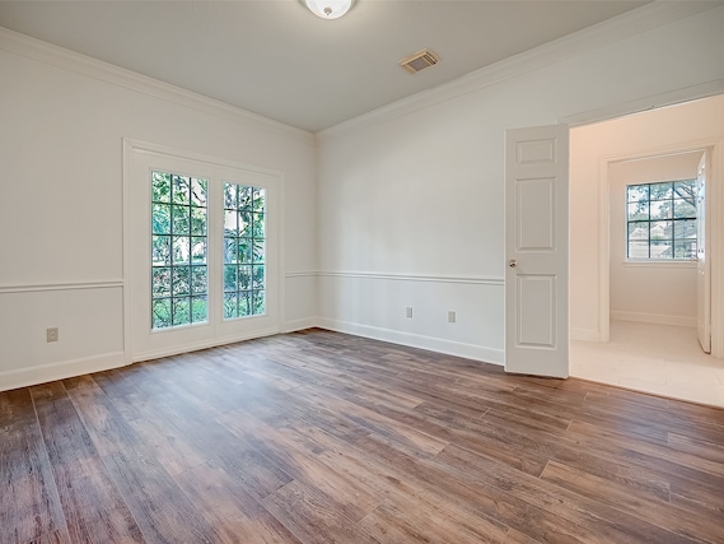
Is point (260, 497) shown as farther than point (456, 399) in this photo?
No

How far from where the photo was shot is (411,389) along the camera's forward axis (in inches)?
111

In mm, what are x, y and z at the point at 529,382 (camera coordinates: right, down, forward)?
(1367, 905, 2970)

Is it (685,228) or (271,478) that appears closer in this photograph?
(271,478)

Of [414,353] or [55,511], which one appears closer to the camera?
[55,511]

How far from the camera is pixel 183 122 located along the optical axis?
3.76m

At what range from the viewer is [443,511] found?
1.47 metres

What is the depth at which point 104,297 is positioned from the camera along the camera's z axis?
323 cm

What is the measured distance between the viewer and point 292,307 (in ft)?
16.2

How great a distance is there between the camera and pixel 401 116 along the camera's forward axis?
4.17 meters

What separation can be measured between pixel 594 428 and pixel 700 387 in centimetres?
136

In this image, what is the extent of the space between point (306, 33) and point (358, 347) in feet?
9.99

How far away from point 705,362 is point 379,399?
3.25 metres

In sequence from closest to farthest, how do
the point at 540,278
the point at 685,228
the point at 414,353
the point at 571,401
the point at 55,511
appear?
the point at 55,511 < the point at 571,401 < the point at 540,278 < the point at 414,353 < the point at 685,228

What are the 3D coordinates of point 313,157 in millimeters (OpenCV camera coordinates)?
(-721, -1684, 5200)

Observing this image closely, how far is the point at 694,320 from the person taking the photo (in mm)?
5242

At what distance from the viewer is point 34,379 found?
282cm

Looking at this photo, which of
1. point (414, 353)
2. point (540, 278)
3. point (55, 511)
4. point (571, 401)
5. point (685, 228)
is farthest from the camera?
point (685, 228)

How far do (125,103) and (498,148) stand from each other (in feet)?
11.8

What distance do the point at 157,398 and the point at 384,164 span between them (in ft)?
11.1

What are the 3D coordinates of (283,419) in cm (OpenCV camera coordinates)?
(-51, 95, 227)

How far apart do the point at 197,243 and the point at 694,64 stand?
450 cm

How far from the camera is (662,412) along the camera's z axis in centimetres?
243
